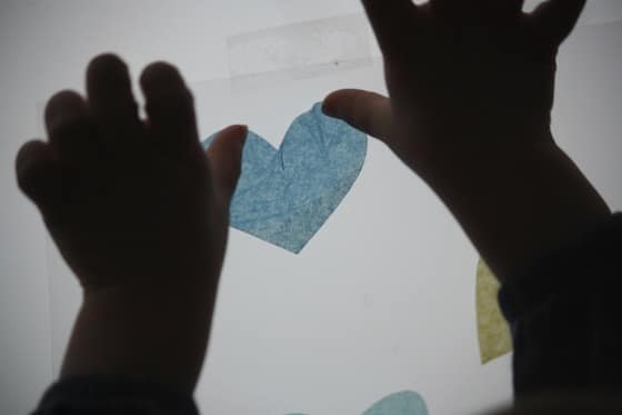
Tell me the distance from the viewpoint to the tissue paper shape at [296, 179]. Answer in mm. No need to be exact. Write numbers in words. Three hundred nineteen millimetres.
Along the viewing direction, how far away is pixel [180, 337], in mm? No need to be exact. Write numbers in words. Two hundred twenty millimetres.
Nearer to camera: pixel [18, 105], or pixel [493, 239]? Pixel [493, 239].
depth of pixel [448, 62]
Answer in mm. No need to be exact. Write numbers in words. Two hundred forty-two millimetres.
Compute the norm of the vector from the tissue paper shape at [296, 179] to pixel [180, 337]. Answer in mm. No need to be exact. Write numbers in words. One hundred seventeen millimetres.
